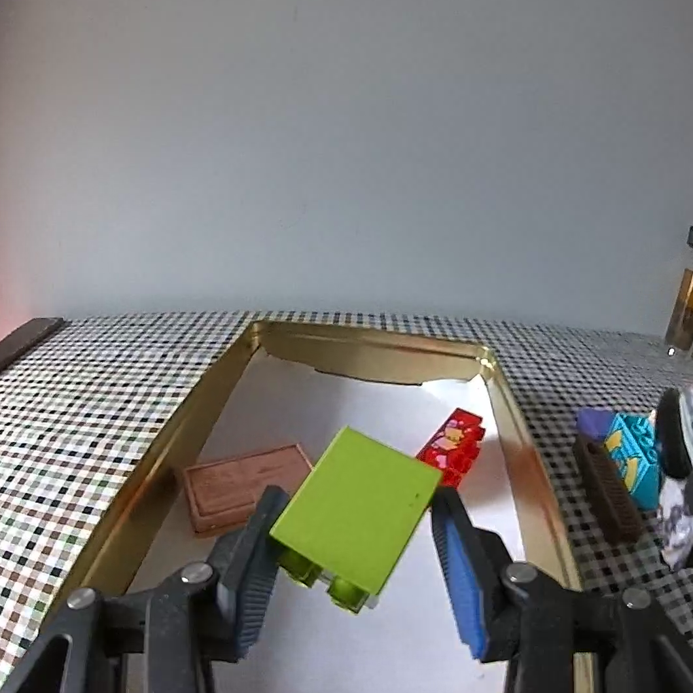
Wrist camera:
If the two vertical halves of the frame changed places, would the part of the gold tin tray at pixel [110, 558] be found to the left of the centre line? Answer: no
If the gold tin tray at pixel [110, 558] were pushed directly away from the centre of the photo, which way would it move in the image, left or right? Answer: left
